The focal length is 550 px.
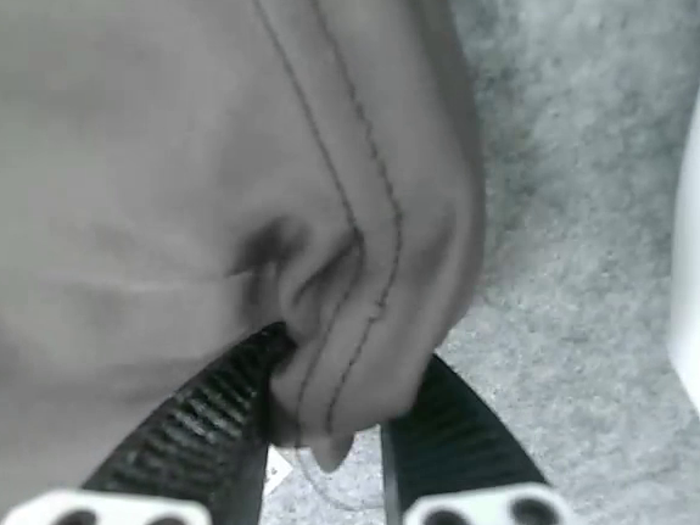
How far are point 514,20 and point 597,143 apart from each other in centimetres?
3.0

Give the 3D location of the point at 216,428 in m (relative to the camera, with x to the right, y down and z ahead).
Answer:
(-0.023, 0.028, 0.095)

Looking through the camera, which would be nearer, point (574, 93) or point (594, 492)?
point (574, 93)

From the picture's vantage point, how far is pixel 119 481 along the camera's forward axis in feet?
0.27

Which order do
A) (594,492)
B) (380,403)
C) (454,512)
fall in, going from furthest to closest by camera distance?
1. (594,492)
2. (380,403)
3. (454,512)

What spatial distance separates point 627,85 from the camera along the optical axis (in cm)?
10.3

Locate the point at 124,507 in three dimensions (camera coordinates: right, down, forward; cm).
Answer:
(-3.0, 3.3, 7.6)

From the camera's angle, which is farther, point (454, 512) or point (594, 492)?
point (594, 492)

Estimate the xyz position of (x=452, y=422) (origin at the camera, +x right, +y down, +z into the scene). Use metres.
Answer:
(0.018, 0.028, 0.096)

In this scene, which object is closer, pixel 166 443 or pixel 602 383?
pixel 166 443

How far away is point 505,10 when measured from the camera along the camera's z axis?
9.8cm

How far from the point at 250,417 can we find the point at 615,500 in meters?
0.12

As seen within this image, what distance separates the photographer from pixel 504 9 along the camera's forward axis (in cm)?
9.7

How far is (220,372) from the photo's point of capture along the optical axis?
108 mm

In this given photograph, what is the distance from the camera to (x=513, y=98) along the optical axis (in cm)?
10.5

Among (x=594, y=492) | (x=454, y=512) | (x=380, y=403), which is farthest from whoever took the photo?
(x=594, y=492)

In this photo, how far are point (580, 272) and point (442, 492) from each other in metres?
0.07

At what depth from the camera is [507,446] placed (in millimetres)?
89

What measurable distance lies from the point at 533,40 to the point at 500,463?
74 millimetres

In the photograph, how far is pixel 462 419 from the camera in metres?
0.10

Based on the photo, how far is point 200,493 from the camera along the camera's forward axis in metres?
0.08

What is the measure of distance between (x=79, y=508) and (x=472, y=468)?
5.7 cm

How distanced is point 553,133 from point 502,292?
3.8 centimetres
